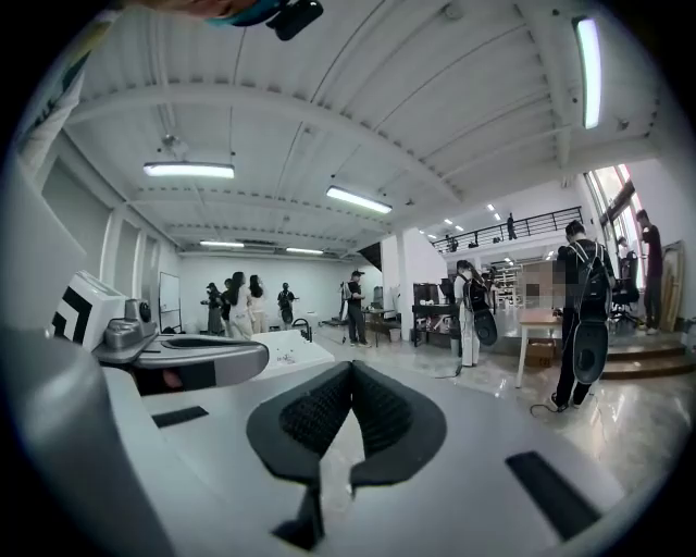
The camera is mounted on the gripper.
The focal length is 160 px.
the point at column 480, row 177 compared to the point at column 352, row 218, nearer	The point at column 480, row 177
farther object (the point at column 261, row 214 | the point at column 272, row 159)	The point at column 261, row 214
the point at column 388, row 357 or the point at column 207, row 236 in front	The point at column 388, row 357
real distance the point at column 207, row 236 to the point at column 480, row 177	609 cm
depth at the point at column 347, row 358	283 cm
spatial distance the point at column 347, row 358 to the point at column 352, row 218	299 cm
